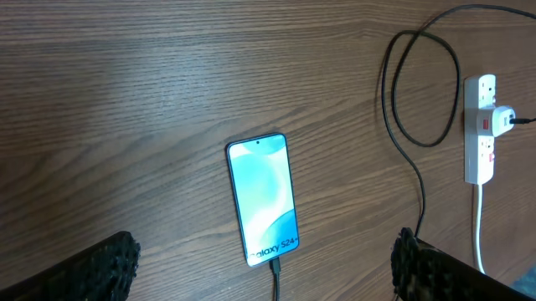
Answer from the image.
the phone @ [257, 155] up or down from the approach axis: down
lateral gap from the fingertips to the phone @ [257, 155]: 1.3 centimetres left
